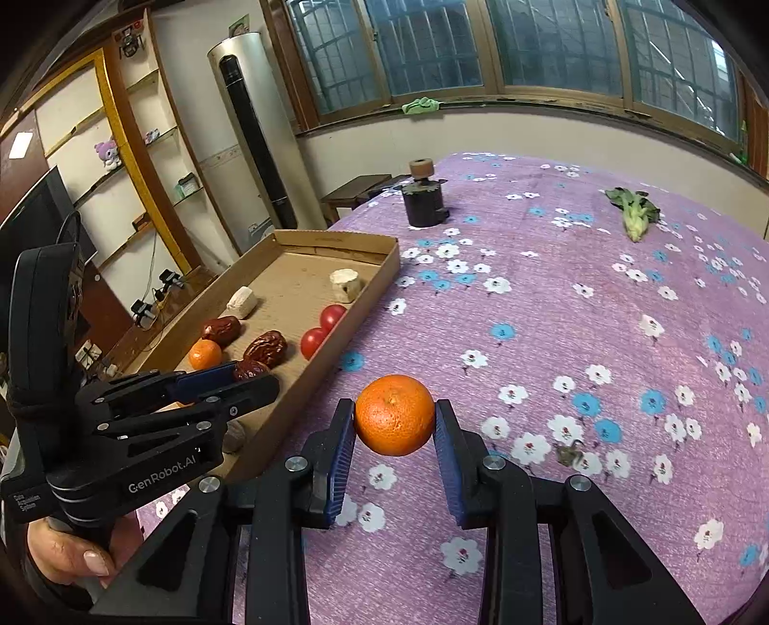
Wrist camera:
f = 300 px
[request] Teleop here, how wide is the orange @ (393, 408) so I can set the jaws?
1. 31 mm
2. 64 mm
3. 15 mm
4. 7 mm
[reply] 1.
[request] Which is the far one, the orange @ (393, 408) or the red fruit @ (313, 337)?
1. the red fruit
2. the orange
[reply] 1.
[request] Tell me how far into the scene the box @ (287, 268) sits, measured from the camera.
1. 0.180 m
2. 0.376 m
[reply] 2.
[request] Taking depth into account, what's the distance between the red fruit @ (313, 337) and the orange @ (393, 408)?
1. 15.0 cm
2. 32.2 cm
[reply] 1.
